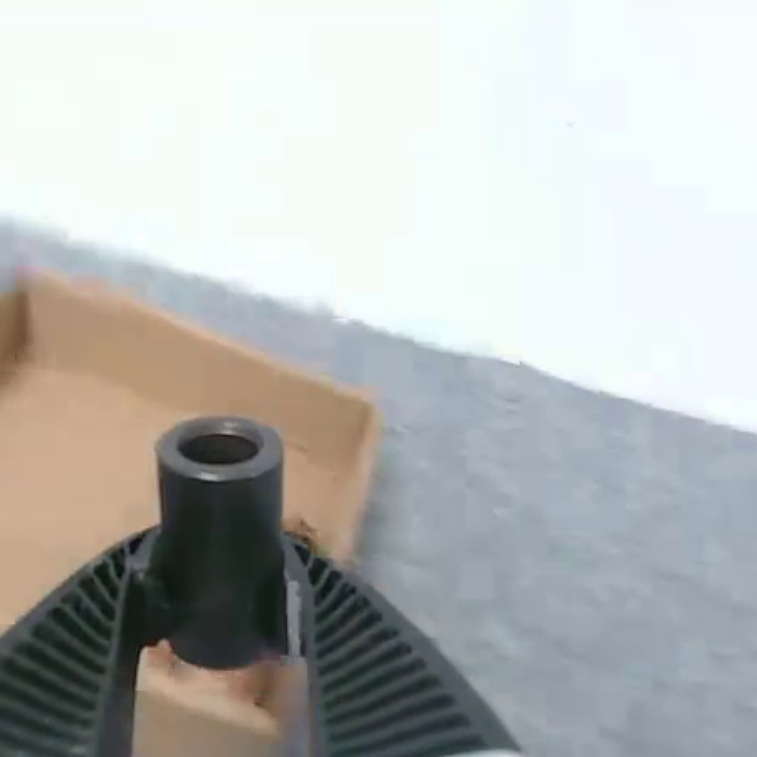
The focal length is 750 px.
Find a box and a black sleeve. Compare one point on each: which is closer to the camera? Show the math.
Box: at (205, 361), depth ≈ 30.4 cm
Black sleeve: at (218, 528), depth ≈ 10.4 cm
Comparison: 10.4 < 30.4
Answer: black sleeve
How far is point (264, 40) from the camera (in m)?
0.359
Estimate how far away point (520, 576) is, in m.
0.289
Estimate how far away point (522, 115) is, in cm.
35.9
